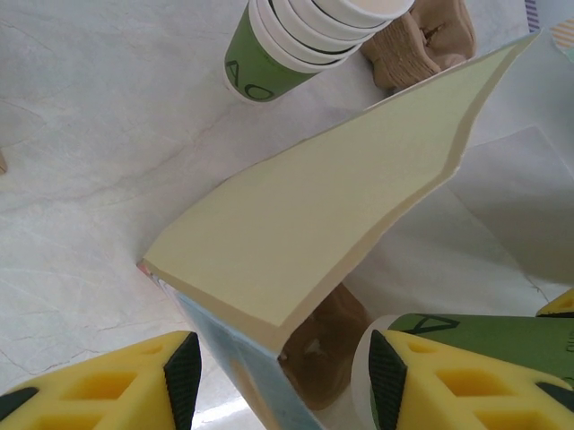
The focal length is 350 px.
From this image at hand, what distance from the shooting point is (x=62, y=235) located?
267 mm

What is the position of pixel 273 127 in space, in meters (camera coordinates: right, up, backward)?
(-0.009, 0.091, -0.362)

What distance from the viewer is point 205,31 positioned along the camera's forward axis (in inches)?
13.27

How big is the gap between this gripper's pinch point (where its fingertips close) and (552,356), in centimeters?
9.3

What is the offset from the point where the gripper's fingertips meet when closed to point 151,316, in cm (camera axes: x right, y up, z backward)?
(-10.9, -4.8, -19.8)

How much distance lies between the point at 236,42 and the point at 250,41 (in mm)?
31

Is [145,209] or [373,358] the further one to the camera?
[145,209]

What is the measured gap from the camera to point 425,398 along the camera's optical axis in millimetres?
60

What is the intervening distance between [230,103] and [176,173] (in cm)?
9.0

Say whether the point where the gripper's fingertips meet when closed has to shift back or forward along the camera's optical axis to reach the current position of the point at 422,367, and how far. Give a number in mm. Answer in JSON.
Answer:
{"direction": "back", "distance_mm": 25}

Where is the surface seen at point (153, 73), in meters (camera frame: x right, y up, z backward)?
(-0.114, 0.126, -0.310)

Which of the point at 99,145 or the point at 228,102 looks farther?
the point at 228,102

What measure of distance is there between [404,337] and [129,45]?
1.067 feet

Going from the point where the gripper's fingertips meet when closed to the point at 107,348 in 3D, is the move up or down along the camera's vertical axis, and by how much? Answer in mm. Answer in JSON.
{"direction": "down", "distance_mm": 69}

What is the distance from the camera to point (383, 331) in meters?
0.087

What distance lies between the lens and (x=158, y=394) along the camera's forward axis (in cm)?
6.5

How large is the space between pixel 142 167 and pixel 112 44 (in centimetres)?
10.7

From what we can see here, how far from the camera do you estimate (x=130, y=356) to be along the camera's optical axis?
74 millimetres

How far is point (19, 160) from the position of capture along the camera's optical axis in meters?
0.258

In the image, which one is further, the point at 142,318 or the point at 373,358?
the point at 142,318

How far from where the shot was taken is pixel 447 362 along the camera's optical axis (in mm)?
70

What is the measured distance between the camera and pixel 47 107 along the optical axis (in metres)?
0.270

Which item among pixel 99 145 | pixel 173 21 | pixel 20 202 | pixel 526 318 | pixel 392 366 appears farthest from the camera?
pixel 173 21

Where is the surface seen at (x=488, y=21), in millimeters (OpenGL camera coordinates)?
(337, 318, -569)

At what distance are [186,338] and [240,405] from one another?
27.6 cm

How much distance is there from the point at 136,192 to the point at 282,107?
17.2 centimetres

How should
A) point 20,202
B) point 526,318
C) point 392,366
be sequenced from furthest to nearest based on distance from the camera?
point 20,202 > point 526,318 > point 392,366
